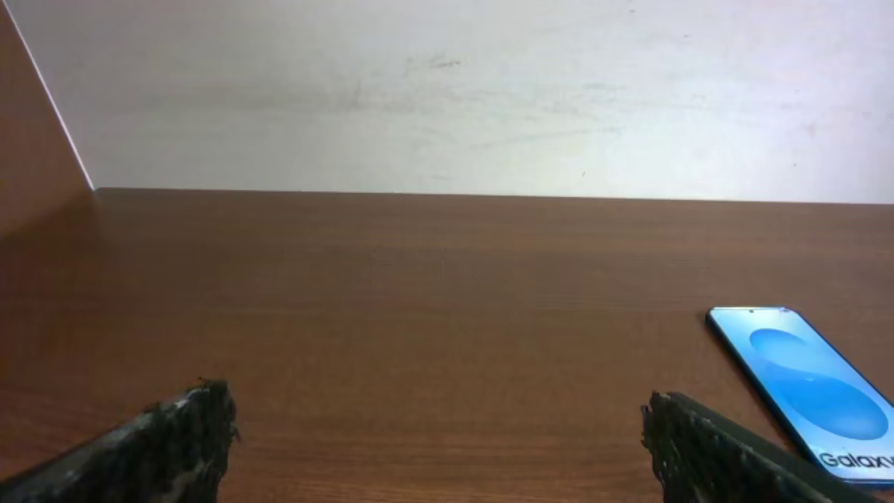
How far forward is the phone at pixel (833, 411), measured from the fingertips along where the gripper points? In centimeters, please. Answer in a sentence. Ignoring sideways offset, the phone at pixel (833, 411) is ahead of the fingertips along the gripper's pointing direction by 14.8 centimeters.
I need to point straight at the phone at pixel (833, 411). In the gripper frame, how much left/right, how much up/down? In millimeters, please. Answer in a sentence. It's 253 millimeters to the right and 151 millimeters down in the gripper's frame.
